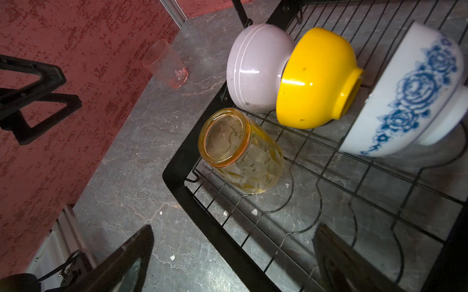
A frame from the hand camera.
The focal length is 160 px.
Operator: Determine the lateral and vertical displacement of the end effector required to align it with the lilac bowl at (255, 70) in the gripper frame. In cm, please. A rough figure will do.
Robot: To center the lilac bowl at (255, 70) on the tool axis, the gripper moves 3 centimeters to the right and 7 centimeters up.
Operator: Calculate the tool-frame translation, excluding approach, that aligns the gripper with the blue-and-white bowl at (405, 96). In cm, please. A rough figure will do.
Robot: You'd move 12 centimeters to the right and 6 centimeters up.
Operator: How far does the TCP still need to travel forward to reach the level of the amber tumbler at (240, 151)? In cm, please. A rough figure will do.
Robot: 8 centimeters along the approach axis.
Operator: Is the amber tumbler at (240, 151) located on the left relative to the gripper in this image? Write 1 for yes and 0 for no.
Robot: 0
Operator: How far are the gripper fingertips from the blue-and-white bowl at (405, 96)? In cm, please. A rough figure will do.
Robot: It's 15 centimeters.
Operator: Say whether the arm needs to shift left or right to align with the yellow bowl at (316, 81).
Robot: I'm going with right.
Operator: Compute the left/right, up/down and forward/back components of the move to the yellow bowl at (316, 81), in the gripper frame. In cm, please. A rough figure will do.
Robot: In gripper coordinates, the offset from the fingertips to the yellow bowl at (316, 81) is 8 centimeters to the right, 7 centimeters up and 10 centimeters forward.
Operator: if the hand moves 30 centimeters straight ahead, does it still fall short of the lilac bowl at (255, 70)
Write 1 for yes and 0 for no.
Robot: 0
